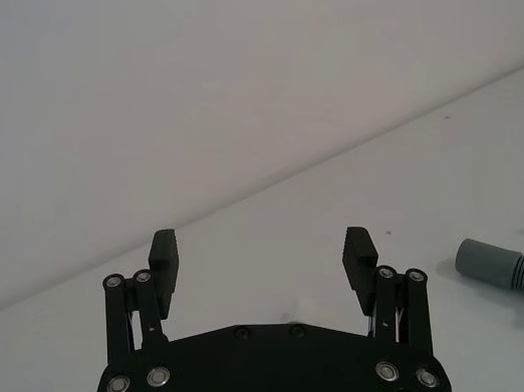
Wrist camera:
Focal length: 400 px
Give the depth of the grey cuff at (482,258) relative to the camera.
28.3 cm

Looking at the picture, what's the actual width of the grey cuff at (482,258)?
2.5 cm

